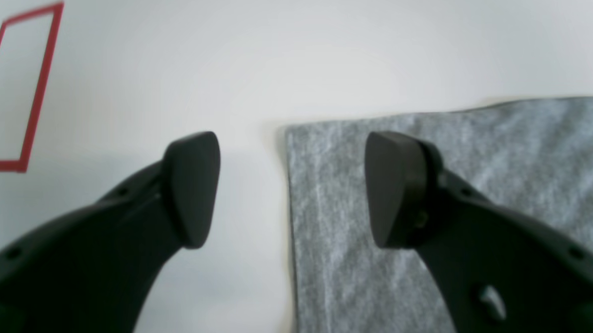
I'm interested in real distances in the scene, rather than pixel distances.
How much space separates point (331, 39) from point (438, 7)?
0.081 m

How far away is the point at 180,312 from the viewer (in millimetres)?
191

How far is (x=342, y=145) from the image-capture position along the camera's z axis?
189 mm

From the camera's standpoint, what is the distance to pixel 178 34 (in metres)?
0.238

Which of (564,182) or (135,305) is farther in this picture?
(564,182)

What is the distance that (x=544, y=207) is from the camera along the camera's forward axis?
17.4 cm

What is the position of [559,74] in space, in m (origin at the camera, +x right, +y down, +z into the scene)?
(0.178, -0.062, 0.180)

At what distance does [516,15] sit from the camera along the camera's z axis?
18.8 centimetres

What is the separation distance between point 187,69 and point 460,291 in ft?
0.773

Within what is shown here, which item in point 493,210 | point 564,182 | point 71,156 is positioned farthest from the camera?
point 71,156

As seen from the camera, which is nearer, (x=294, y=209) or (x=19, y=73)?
(x=294, y=209)

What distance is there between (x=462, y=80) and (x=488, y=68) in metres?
0.020

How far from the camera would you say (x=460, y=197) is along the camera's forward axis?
68 mm

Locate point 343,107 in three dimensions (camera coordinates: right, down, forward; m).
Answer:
(0.034, -0.043, 0.196)

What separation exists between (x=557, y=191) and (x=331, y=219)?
14.9cm

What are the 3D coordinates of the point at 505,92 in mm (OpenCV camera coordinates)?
(142, -50, 182)

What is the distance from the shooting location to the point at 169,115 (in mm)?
221

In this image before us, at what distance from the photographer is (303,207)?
186 millimetres

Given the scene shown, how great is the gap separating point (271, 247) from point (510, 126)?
17.9 centimetres

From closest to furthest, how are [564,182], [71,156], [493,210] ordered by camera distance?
1. [493,210]
2. [564,182]
3. [71,156]

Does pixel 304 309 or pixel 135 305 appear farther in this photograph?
pixel 304 309

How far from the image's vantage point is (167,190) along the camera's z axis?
3.00 inches

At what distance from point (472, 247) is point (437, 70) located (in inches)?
6.37
